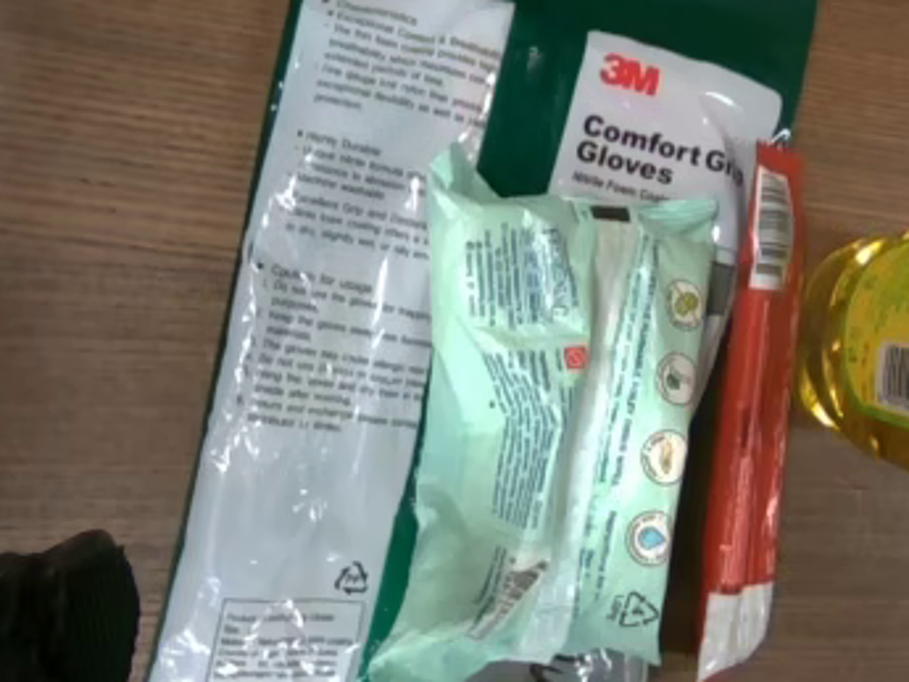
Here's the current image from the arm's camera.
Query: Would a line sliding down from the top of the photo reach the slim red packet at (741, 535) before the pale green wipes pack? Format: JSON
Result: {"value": "no"}
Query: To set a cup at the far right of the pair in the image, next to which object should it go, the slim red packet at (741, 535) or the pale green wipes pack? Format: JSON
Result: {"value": "the slim red packet"}
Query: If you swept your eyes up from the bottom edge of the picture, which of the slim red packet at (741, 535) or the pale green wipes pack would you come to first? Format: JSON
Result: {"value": "the slim red packet"}
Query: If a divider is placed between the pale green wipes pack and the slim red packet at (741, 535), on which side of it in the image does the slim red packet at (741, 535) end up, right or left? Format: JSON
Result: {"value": "right"}
